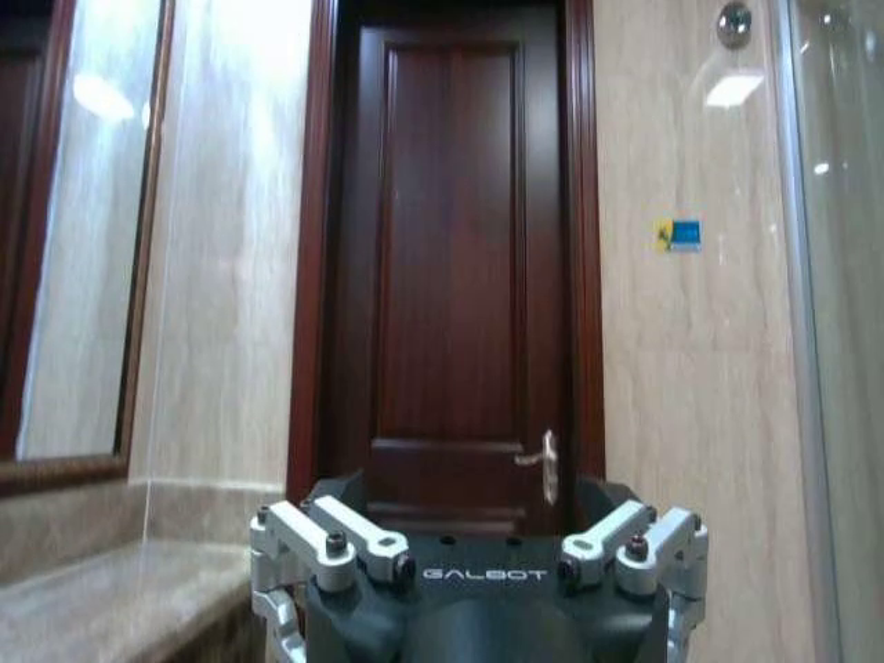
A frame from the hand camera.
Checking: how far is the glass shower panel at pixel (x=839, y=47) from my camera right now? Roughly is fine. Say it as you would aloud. One hundred twenty-eight centimetres
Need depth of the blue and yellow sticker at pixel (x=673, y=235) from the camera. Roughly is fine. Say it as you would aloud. One hundred twenty-seven centimetres
